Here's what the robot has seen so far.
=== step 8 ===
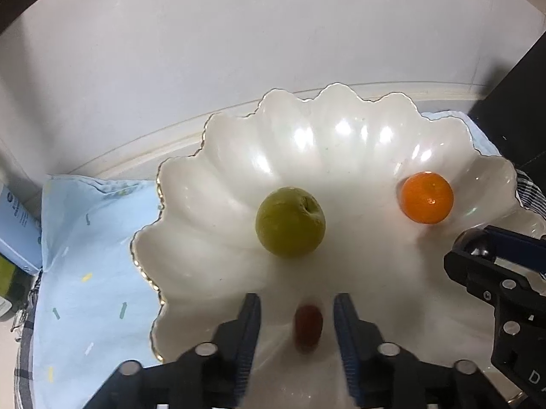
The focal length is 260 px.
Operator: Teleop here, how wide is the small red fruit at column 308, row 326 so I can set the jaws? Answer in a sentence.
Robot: The real-world width of the small red fruit at column 308, row 326 is close to 18 millimeters.
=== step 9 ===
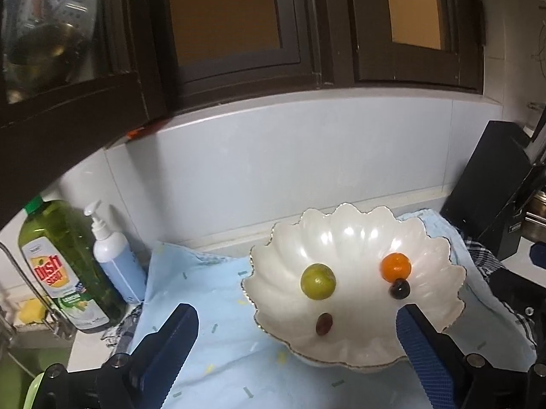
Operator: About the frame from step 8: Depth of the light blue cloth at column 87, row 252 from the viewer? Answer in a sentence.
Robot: The distance between the lens and the light blue cloth at column 87, row 252 is 205 millimeters.
